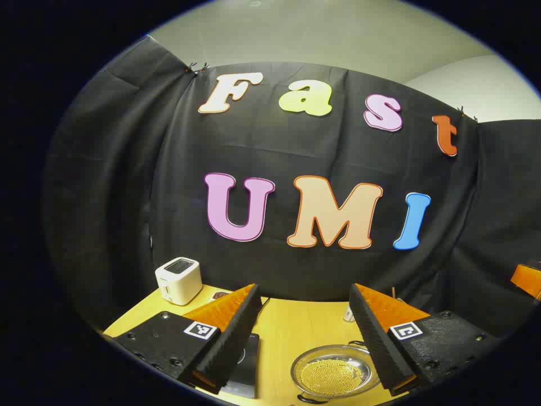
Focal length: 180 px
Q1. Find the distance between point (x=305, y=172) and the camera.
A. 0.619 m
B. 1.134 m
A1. A.

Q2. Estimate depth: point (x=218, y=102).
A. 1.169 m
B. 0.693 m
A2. B.

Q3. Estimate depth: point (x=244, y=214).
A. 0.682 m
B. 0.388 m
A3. A.

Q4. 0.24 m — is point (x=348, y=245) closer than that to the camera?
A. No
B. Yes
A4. A.

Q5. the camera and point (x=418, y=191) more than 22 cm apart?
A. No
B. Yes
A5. B.

